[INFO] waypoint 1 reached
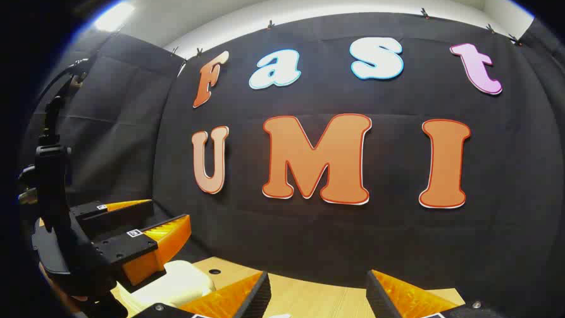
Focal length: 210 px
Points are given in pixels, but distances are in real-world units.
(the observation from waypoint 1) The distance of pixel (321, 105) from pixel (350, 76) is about 16 centimeters.
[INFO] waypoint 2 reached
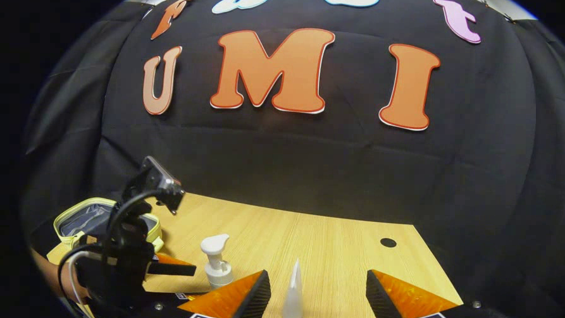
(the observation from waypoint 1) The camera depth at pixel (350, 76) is 61 centimeters.
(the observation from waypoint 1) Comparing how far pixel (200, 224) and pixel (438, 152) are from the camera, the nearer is pixel (438, 152).
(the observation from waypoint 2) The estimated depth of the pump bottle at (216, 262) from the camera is 25 centimeters.
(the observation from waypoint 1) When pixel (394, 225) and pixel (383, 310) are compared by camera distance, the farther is pixel (394, 225).
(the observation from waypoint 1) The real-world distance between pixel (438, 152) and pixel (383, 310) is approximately 57 centimeters.
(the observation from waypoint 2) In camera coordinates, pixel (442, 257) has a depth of 58 centimeters.
